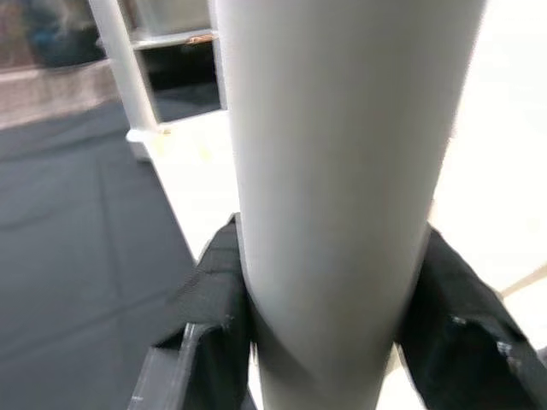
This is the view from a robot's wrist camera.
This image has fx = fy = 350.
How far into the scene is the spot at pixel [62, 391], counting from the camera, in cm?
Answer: 26.1 cm.
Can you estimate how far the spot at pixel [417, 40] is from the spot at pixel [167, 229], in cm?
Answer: 38.6 cm.
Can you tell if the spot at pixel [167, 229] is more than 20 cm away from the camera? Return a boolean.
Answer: True
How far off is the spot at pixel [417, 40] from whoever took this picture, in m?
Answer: 0.044 m.
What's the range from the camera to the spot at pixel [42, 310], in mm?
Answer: 321 mm.
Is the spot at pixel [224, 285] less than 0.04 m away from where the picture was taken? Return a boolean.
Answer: False
